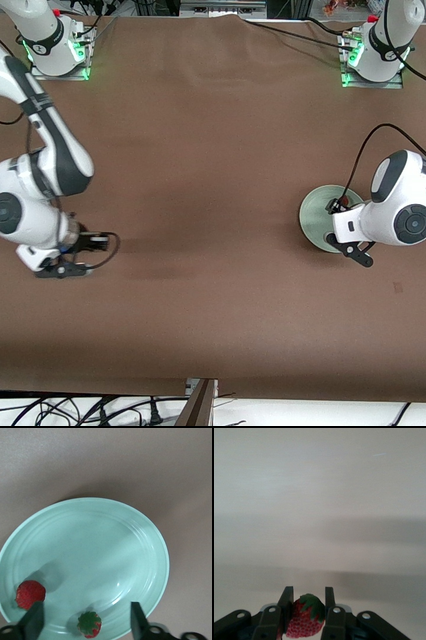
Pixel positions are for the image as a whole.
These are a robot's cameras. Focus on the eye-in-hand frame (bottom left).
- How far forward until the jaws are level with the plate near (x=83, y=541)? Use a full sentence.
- The fingertips would come level with the plate near (x=83, y=541) after a forward move of 0.055 meters.
